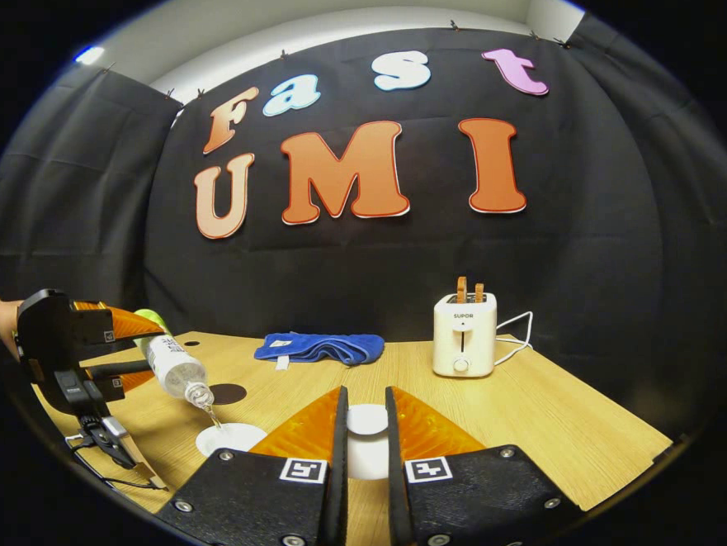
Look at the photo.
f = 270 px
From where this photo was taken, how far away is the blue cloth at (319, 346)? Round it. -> 61 centimeters from the camera.
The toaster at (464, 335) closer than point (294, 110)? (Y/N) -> Y
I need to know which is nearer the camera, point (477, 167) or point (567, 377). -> Point (567, 377) is in front.
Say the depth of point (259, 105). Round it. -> Depth: 74 centimeters.
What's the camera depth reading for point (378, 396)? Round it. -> Estimated at 41 centimeters.
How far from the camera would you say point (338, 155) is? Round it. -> Maybe 66 centimeters.
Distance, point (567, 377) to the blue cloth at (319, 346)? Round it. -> Somewhere around 55 centimeters.
